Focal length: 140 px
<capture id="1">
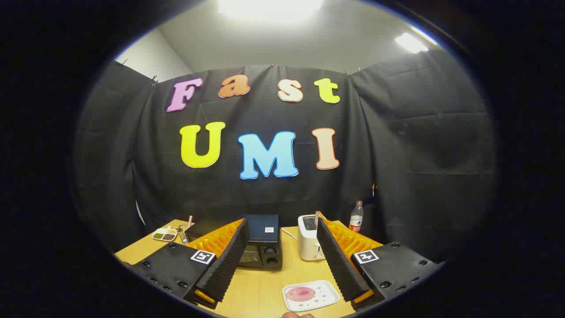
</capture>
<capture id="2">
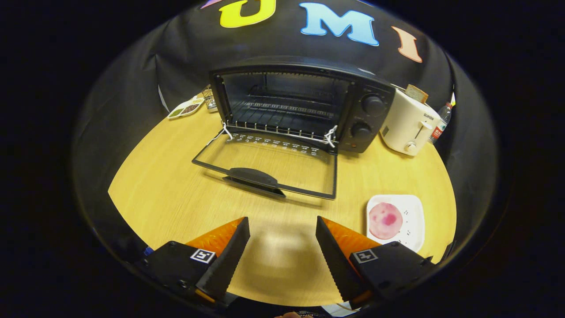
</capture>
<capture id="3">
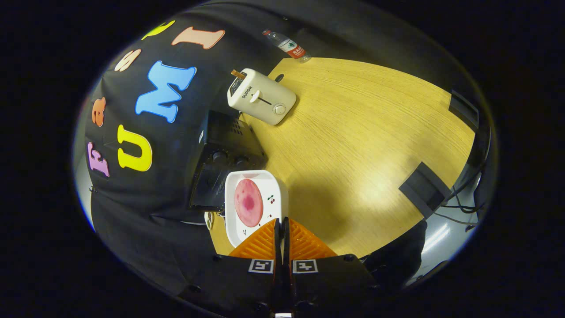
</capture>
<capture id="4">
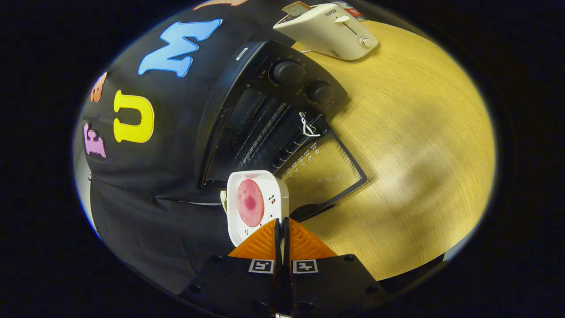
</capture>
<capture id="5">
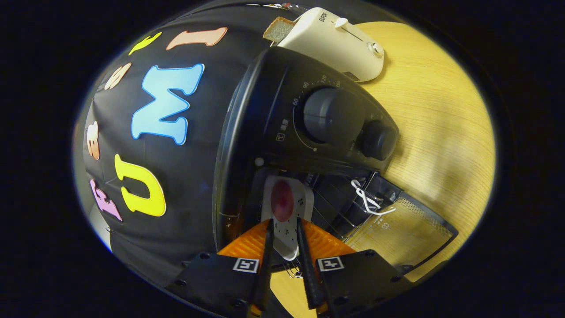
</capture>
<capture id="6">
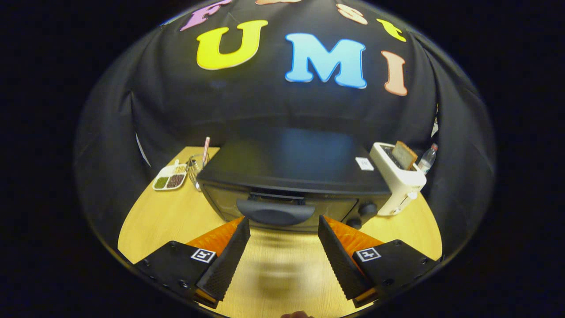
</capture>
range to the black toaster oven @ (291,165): 8.7 inches
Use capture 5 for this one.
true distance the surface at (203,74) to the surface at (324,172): 22.3 inches
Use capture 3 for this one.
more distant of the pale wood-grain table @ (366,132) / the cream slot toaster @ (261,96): the cream slot toaster
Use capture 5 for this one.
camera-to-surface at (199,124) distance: 16.2 inches
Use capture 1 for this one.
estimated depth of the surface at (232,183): 29.4 inches
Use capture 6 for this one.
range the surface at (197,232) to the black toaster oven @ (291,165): 10.8 inches
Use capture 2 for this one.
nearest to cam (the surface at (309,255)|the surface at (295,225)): the surface at (309,255)
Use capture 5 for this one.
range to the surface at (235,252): 2.9 inches
